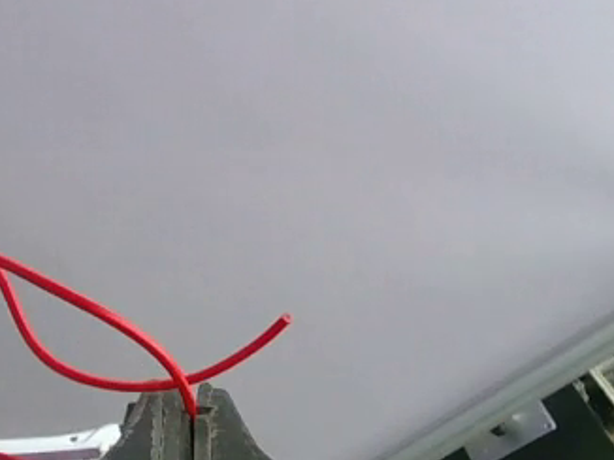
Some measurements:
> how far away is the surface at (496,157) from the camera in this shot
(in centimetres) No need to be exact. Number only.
78
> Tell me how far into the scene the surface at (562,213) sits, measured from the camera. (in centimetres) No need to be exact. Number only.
79
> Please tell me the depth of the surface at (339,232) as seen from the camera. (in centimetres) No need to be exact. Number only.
80
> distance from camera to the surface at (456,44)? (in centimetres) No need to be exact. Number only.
75
